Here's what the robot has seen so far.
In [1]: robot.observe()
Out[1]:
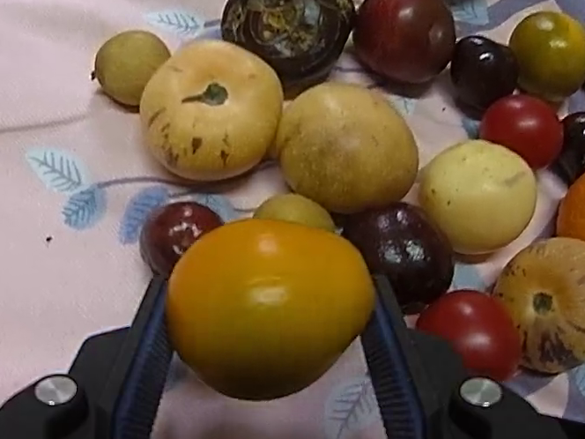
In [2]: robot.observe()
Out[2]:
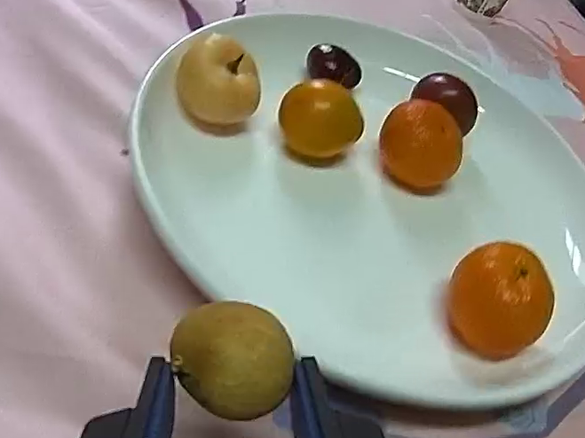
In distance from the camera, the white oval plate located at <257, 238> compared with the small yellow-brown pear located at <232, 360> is farther.
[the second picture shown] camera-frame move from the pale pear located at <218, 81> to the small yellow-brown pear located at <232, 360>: 0.6 centimetres right, 9.8 centimetres down and 13.9 centimetres back
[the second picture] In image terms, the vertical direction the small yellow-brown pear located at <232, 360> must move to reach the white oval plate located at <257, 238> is up.
